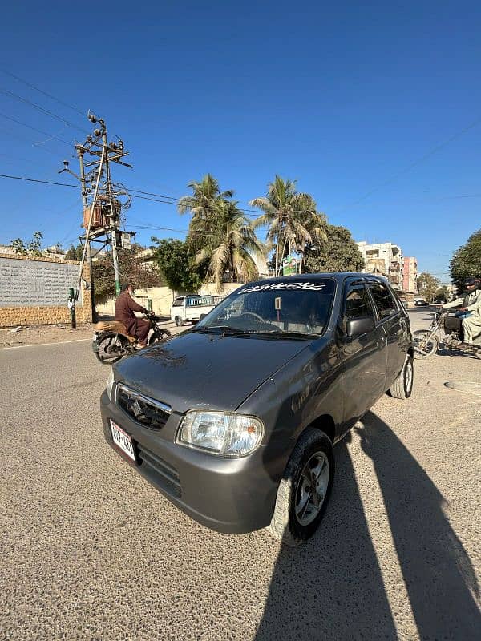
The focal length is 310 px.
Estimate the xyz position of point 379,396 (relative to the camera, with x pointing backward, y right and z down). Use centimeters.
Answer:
(-322, 145, 79)

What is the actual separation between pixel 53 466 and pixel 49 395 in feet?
7.70

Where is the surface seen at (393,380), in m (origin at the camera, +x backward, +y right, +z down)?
(-3.66, 1.81, 0.72)

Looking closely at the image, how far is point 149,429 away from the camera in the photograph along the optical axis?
1883mm

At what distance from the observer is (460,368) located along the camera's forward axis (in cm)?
623

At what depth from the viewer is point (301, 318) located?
2.67m

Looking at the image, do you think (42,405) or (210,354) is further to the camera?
(42,405)

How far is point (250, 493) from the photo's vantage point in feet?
5.08

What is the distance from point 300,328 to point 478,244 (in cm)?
2868

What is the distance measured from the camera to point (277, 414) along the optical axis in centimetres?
165

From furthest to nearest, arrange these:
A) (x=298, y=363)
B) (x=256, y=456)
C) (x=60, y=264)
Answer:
1. (x=60, y=264)
2. (x=298, y=363)
3. (x=256, y=456)

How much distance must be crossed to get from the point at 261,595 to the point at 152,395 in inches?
47.3

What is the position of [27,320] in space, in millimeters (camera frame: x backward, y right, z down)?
(-14594, -10069, 19)

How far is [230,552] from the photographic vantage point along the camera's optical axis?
73.2 inches

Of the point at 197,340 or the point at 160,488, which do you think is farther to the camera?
the point at 197,340

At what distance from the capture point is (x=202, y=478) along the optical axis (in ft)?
5.16

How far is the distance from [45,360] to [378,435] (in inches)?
305

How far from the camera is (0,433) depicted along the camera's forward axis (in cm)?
344

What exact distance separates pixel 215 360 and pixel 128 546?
124 centimetres

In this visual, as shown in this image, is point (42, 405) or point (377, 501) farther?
point (42, 405)

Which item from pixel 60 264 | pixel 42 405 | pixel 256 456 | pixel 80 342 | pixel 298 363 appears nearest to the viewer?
pixel 256 456

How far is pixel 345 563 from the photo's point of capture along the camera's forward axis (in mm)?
1750

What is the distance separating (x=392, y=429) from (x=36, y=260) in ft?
54.4
